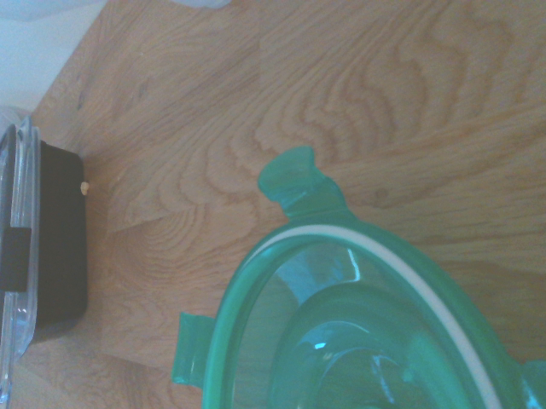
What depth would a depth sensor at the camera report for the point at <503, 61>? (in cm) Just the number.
13.9
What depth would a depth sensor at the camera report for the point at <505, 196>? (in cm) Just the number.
13.5
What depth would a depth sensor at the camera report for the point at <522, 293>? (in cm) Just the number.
12.9
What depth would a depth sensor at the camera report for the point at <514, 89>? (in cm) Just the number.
13.6
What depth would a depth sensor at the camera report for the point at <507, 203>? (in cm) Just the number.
13.4
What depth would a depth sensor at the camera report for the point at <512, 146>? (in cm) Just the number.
13.5
